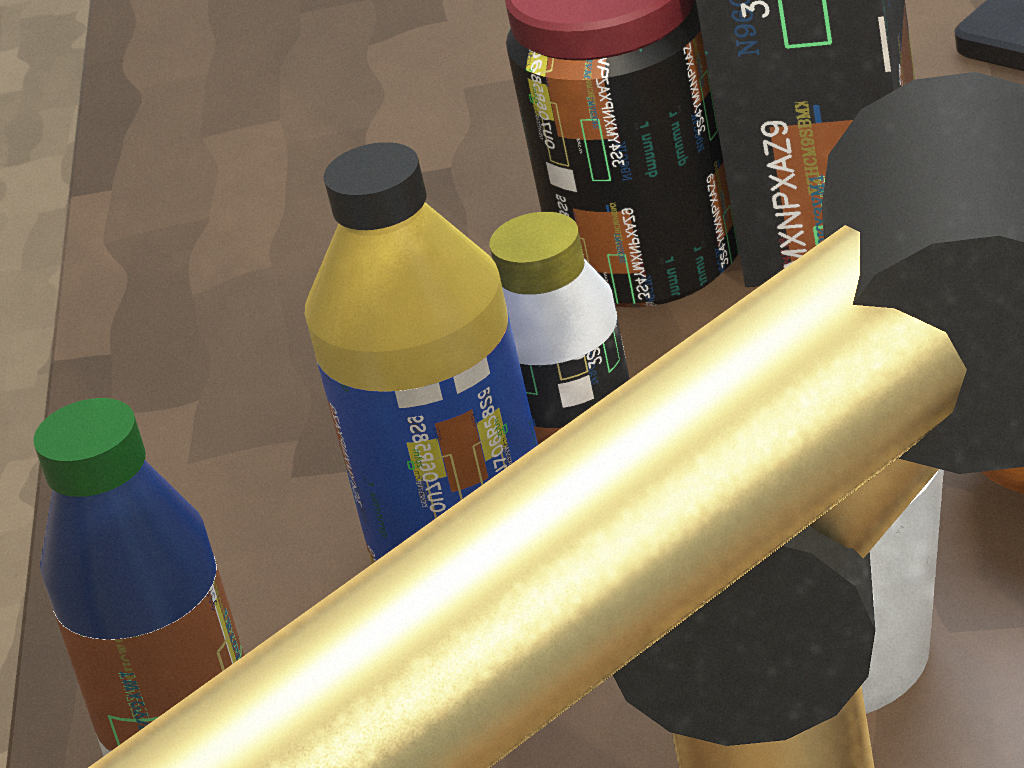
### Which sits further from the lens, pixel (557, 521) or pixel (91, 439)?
pixel (91, 439)

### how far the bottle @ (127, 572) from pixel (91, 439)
4.1 centimeters

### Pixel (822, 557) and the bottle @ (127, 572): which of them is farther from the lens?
the bottle @ (127, 572)

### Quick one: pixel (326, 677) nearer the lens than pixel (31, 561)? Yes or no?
yes

